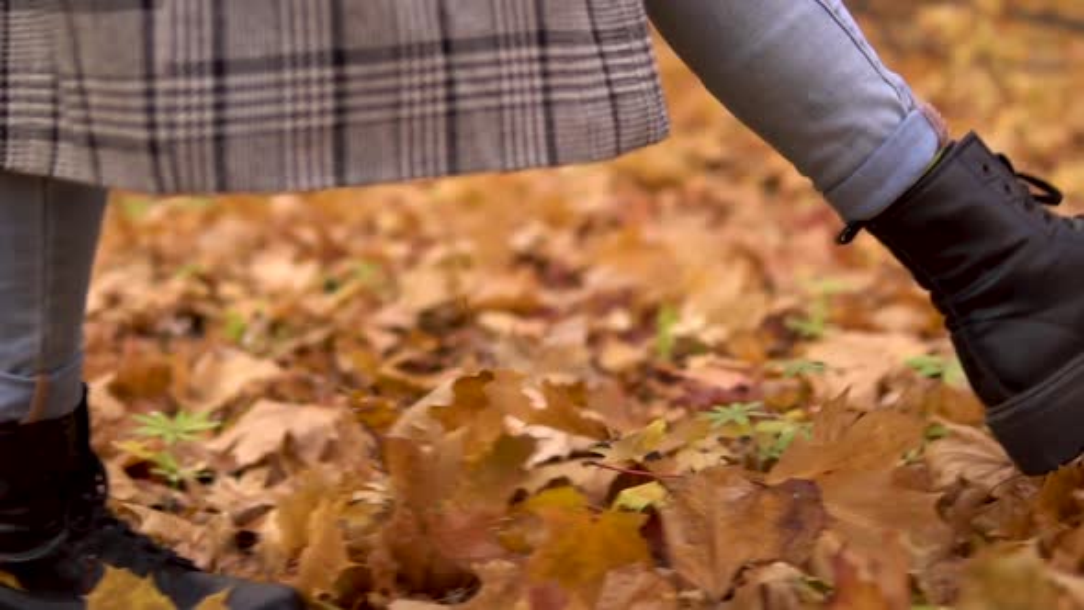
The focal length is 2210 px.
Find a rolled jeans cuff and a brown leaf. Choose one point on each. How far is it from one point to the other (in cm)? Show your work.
Rolled jeans cuff: at (888, 169), depth ≈ 177.6 cm
Brown leaf: at (866, 476), depth ≈ 171.9 cm
Gap across the image ≈ 24.4 cm
Depth gap = 177.6 - 171.9 = 5.7 cm
Total distance = √(gap across the image² + depth gap²) = √(24.4² + 5.7²) = 25.1 cm
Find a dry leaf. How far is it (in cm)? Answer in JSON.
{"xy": [737, 526], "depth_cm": 168.9}
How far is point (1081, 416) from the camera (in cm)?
178.7
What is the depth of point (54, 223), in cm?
174.5
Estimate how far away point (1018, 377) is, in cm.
180.7
